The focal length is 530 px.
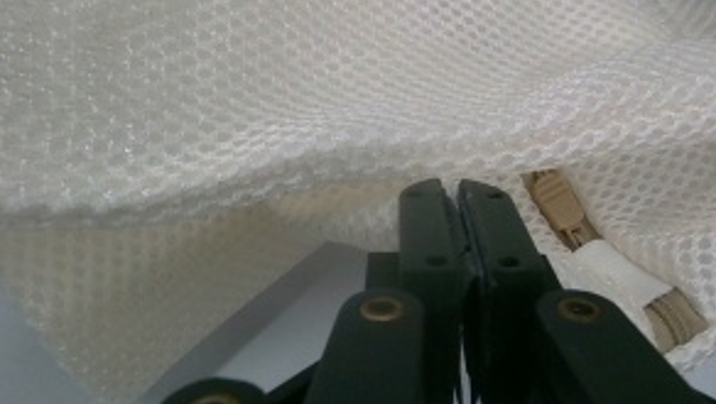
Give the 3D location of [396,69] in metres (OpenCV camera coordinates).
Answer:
(0.013, -0.044, 0.177)

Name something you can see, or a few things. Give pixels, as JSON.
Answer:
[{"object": "beige zipper", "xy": [562, 206]}]

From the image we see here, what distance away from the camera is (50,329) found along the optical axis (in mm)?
128

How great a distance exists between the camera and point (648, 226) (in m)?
0.168

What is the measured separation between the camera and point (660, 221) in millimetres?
166

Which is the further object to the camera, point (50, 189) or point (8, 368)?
point (8, 368)

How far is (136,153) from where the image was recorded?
0.121 meters

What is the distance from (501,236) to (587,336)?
25 millimetres

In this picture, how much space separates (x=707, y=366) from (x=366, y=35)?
0.191 meters

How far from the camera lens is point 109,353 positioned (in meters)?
0.144

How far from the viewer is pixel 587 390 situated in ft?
0.178

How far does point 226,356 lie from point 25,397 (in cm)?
5.8

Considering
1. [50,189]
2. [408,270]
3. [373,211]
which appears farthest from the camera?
[373,211]

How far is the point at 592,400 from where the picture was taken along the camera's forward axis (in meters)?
0.053

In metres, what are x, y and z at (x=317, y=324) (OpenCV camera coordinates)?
(-0.014, 0.044, 0.192)

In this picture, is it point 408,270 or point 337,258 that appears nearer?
point 408,270

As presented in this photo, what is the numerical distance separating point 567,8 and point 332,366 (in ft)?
0.584

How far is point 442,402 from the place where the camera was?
0.266 ft
